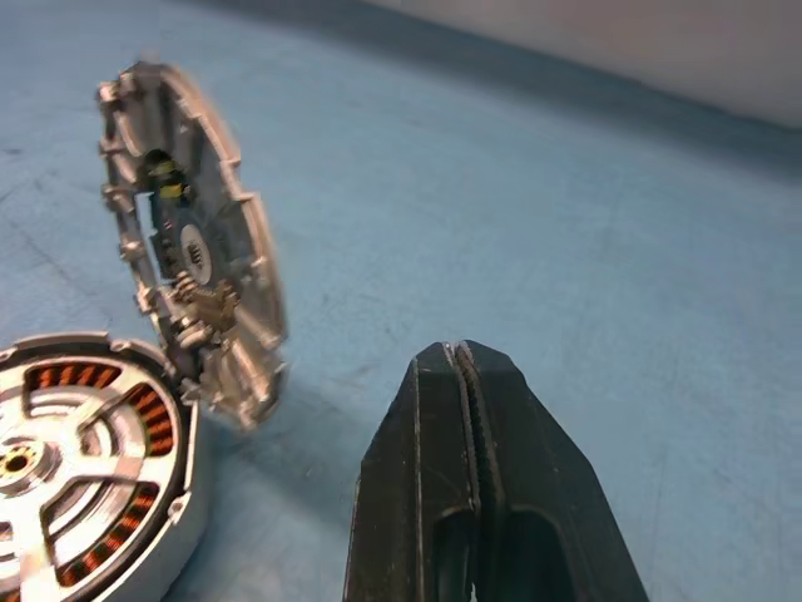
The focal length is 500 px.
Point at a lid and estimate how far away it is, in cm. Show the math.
Pixel: (213, 297)
Endpoints: (145, 61), (244, 427)
Span in pixels = √((244 - 145)² + (427 - 61)²) = 379 px
Actual span ≈ 9.6 cm
Depth = focal length · actual span / span in pixels = 500 · 9.6 / 379 = 12.7 cm
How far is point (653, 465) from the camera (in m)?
0.19
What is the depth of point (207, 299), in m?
0.13
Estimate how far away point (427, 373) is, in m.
0.08
